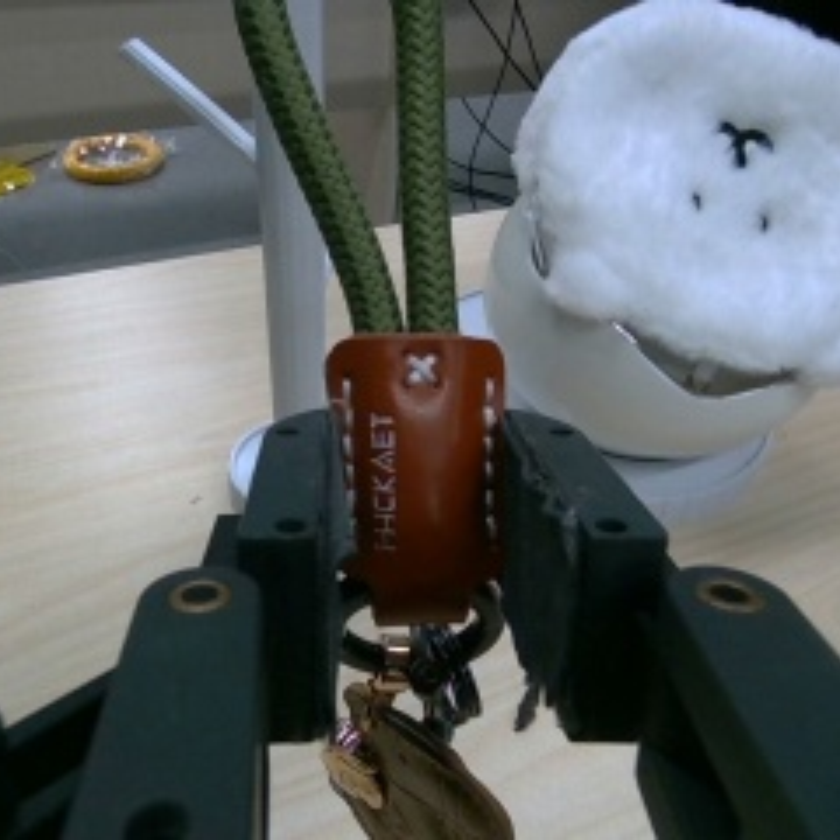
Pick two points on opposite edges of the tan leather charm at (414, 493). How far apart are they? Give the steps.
Actual span ≈ 3.6 cm
Edge pixels: (414, 334), (414, 621)
Span in the image = 621 - 334 = 287 px
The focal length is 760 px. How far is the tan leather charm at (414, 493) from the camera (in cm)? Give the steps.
Depth = focal length * actual span / span in the image = 760 * 3.6 / 287 = 9.5 cm
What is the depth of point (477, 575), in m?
0.096
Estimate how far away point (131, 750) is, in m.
0.052
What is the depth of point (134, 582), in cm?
27.5
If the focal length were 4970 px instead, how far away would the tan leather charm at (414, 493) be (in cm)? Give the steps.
Depth = focal length * actual span / span in the image = 4970 * 3.6 / 287 = 62.3 cm
